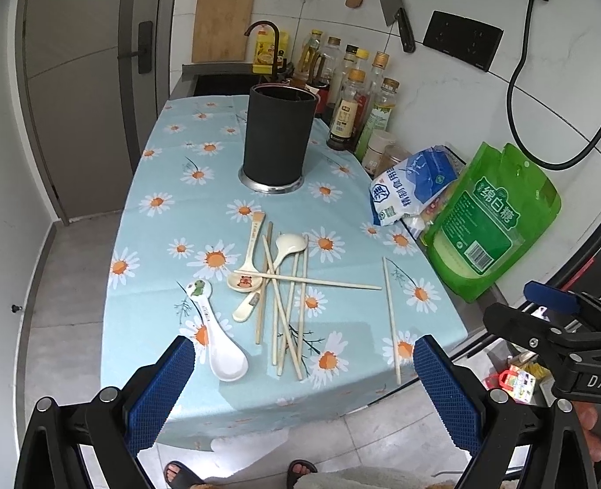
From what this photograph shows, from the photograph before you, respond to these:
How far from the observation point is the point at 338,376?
0.261 m

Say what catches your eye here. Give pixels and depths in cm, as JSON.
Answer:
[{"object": "white spoon", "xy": [220, 347], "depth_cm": 25.8}, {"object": "daisy tablecloth", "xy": [165, 238], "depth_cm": 34.9}, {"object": "tap", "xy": [276, 45], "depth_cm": 95.8}, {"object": "black utensil holder", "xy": [278, 139], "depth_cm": 39.1}, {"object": "green bag", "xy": [492, 220], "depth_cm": 31.1}]

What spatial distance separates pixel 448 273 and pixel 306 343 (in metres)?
0.251

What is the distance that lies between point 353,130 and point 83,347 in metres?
1.445

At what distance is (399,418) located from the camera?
0.995m

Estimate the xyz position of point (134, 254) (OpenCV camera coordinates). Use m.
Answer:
(-0.227, 0.010, 0.320)

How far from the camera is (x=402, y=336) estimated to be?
307mm

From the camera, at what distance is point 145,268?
30.9cm

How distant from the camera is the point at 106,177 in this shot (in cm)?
130.1

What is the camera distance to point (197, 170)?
0.469 m

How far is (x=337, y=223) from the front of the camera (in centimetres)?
42.9

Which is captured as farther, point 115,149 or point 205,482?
point 115,149

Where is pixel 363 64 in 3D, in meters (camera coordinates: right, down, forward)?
(0.149, -0.444, 0.547)

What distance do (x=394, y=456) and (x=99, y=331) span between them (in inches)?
59.30

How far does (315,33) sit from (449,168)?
745 millimetres

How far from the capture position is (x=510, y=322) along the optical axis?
11.2 cm

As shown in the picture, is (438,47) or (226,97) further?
(226,97)
